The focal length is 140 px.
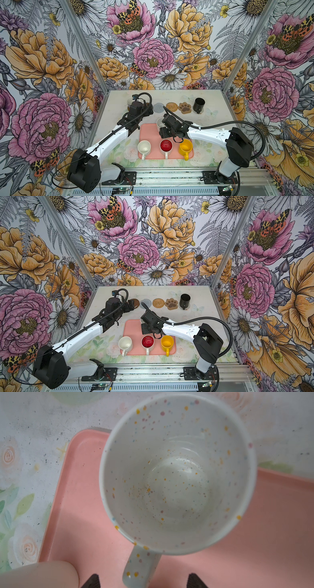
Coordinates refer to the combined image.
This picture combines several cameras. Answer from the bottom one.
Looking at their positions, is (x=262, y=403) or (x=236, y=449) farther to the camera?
(x=262, y=403)

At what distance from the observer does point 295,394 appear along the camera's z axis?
0.166m

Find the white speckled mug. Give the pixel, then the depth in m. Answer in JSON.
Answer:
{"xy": [175, 473], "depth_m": 0.159}

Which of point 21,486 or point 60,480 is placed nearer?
point 60,480

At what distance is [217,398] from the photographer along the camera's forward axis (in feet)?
0.592

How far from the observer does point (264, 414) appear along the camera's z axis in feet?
0.553

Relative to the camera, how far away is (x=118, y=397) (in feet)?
0.686

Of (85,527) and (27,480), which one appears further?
(27,480)

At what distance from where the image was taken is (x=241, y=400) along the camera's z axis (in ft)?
0.574

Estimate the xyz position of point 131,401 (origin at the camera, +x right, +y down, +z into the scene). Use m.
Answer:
(-0.039, -0.117, 0.204)

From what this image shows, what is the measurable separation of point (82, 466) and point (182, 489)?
15.7cm

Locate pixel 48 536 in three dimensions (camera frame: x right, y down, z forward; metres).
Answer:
(-0.176, 0.070, 0.195)

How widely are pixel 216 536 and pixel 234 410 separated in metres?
0.159

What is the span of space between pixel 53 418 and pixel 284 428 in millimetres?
326

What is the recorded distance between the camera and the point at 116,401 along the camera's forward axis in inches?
8.23

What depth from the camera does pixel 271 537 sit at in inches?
5.86

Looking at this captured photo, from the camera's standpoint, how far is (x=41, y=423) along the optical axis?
0.235 metres

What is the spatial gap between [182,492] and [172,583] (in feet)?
0.341
